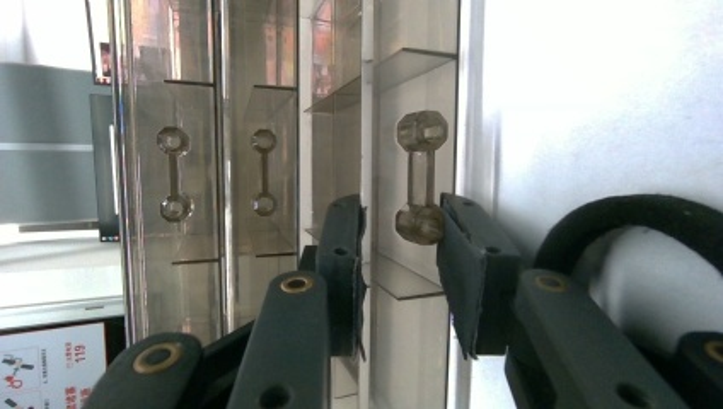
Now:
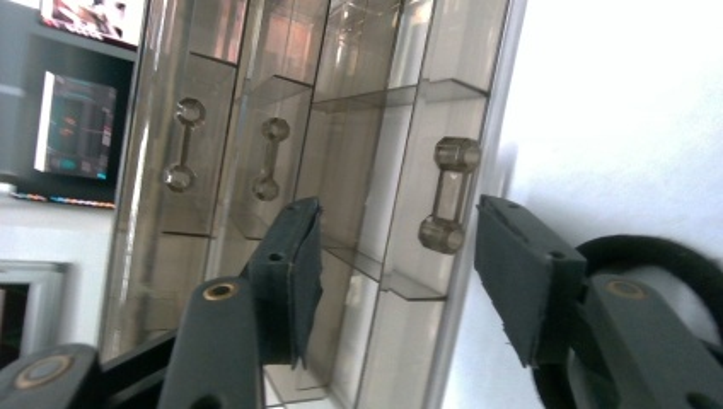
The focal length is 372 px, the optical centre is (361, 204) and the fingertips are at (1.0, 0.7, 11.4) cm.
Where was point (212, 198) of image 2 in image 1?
[212, 222]
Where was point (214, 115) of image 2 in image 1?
[199, 138]
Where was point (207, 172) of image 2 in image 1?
[201, 198]
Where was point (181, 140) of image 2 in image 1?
[168, 170]
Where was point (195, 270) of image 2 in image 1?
[208, 294]
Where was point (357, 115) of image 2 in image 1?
[348, 109]
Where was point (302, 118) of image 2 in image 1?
[292, 123]
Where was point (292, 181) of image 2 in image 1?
[293, 190]
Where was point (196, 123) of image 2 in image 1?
[181, 150]
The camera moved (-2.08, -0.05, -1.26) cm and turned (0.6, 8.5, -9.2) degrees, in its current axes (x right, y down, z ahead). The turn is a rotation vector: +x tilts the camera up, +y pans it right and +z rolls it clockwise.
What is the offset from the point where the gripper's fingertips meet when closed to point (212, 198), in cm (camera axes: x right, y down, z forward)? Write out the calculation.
In image 1: (212, 222)
Lens distortion: small
Without the rotation = (212, 222) rotated by (-0.6, -8.5, 9.2) degrees = (142, 197)
Parallax in x = 142 - 212 = -70 px
Pixels from centre = 142 - 361 = -219 px
Depth = (focal length · move right - pixels from centre · move ahead) / parallax = (372 · (-2.08) - (-219) · (-1.26)) / (-70) = (-773.76 - 275.94) / (-70) = -1049.7 / (-70) = 15.0 cm
Right of the camera = (x - centre x) · depth / focal length = (212 - 361) · 15.0 / 372 = -6.0 cm
Down from the camera = (y - centre y) · depth / focal length = (198 - 204) · 15.0 / 372 = -0.2 cm
Offset = (right, down, depth) - fingertips = (-6.0, -0.2, 15.0) - (1.0, 0.7, 11.4) = (-7.0, -0.9, 3.6) cm
Between the fingers? no
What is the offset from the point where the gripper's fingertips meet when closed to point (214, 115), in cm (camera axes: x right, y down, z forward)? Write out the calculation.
In image 1: (199, 138)
Lens distortion: small
Without the rotation = (199, 138) rotated by (-0.6, -8.5, 9.2) degrees = (143, 105)
Parallax in x = 143 - 214 = -71 px
Pixels from centre = 143 - 361 = -218 px
Depth = (focal length · move right - pixels from centre · move ahead) / parallax = (372 · (-2.08) - (-218) · (-1.26)) / (-71) = (-773.76 - 274.68) / (-71) = -1048.44 / (-71) = 14.8 cm
Right of the camera = (x - centre x) · depth / focal length = (214 - 361) · 14.8 / 372 = -5.8 cm
Down from the camera = (y - centre y) · depth / focal length = (115 - 204) · 14.8 / 372 = -3.5 cm
Offset = (right, down, depth) - fingertips = (-5.8, -3.5, 14.8) - (1.0, 0.7, 11.4) = (-6.8, -4.2, 3.4) cm
Between the fingers? no
